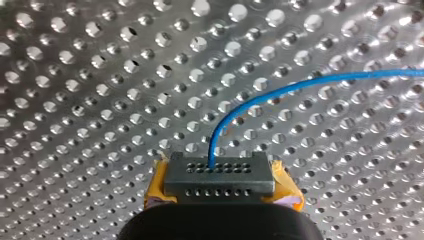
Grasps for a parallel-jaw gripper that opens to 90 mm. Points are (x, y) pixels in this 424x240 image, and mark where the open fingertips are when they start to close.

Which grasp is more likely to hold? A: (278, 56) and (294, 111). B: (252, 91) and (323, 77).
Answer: A

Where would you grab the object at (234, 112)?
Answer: [[277, 65], [280, 105]]

